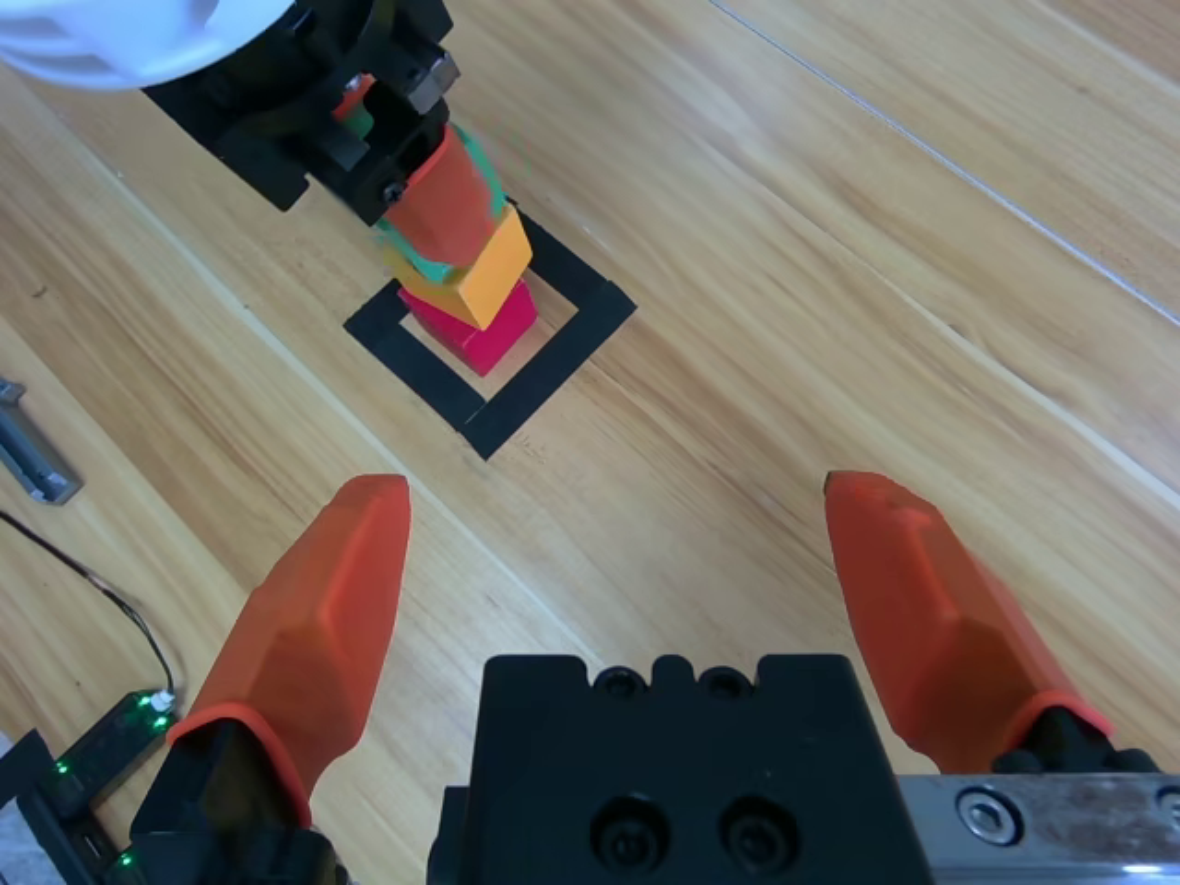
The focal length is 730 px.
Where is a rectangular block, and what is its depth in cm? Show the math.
Position in the image: (476, 290)
Opposite edges: (413, 296), (529, 255)
Size in the image = √((529 - 413)² + (296 - 255)²) = 123 px
Actual size ≈ 5.1 cm
Distance = focal length × actual size / size in the image = 730 × 5.1 / 123 = 30.3 cm
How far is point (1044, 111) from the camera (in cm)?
34.8
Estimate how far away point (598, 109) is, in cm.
36.9
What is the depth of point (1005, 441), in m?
0.32
